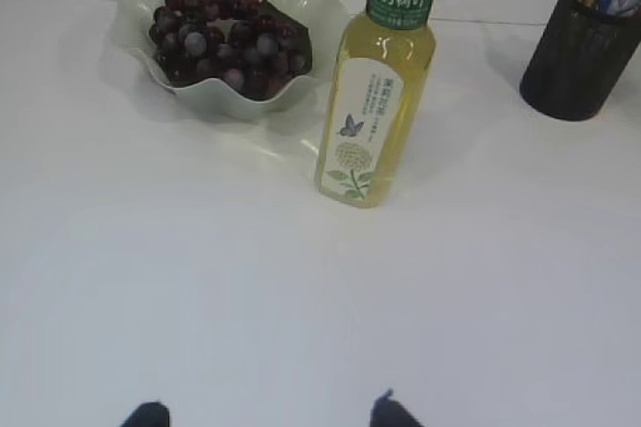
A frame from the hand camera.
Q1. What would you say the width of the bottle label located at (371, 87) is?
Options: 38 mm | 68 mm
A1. 38 mm

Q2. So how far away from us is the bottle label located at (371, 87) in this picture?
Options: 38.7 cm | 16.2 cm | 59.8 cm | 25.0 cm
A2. 38.7 cm

